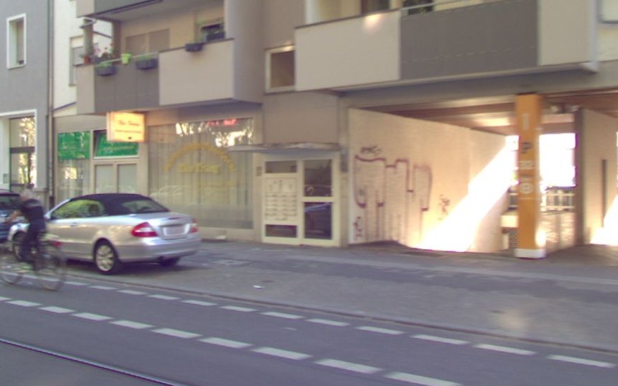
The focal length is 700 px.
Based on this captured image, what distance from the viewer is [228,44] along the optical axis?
16.6 m

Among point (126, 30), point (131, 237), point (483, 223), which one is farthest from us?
point (483, 223)

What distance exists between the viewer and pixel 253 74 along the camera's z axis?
57.7ft

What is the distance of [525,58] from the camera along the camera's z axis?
13005 mm

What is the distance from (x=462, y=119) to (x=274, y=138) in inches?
271

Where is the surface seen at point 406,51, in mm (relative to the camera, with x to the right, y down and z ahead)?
(1861, -2711, 14212)

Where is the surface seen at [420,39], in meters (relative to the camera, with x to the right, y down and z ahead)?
(2.11, -2.90, 14.04)

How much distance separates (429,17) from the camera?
1393cm

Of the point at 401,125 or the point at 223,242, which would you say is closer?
the point at 223,242

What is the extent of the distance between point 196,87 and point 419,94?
529 cm

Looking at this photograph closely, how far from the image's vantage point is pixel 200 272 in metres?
12.2

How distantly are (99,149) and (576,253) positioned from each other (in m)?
13.7

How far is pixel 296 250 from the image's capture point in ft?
51.3

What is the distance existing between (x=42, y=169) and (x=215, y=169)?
7436mm

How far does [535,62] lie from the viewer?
42.6 feet

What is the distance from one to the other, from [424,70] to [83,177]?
12434mm

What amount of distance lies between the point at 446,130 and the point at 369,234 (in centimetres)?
540

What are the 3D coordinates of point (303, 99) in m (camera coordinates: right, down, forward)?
(-0.17, -2.23, 17.30)

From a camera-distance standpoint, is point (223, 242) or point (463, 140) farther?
point (463, 140)

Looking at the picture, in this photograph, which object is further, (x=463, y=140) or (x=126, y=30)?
(x=463, y=140)

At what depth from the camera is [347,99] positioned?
16593 mm

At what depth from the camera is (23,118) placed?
2515 centimetres

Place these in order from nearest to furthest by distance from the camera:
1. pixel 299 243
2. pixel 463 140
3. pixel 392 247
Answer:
pixel 392 247 < pixel 299 243 < pixel 463 140
